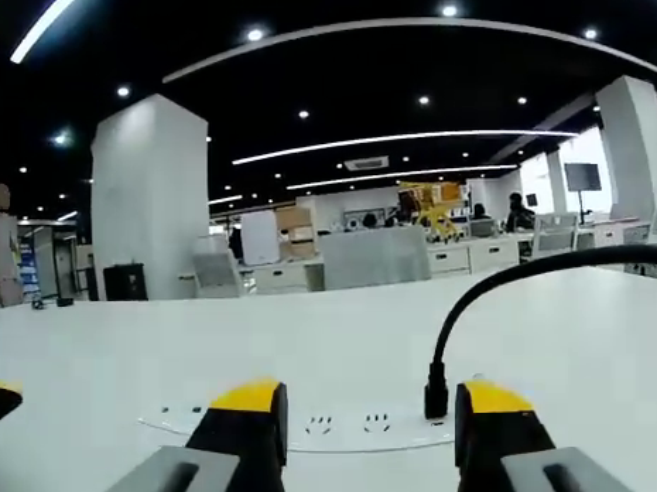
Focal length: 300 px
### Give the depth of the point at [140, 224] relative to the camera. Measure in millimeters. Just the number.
2422

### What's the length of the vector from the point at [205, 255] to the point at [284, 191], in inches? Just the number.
135.5

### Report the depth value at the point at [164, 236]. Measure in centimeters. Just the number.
259.3

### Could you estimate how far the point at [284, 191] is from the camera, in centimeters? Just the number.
555.2

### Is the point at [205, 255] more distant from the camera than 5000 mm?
no

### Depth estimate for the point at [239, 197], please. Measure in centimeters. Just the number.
554.3

